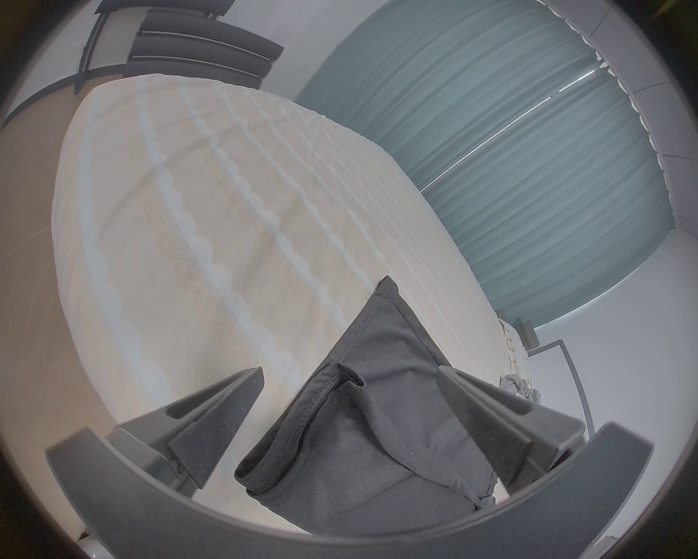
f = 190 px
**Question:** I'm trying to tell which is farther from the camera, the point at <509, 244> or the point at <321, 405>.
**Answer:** the point at <509, 244>

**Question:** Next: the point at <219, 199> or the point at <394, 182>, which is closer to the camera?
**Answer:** the point at <219, 199>

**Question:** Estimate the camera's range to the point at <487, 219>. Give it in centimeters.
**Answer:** ~129.8 cm

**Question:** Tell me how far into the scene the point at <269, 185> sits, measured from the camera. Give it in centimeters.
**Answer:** ~20.9 cm

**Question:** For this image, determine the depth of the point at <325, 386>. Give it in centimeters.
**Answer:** ~14.2 cm

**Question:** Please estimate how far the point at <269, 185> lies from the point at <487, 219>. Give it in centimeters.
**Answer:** ~169.2 cm

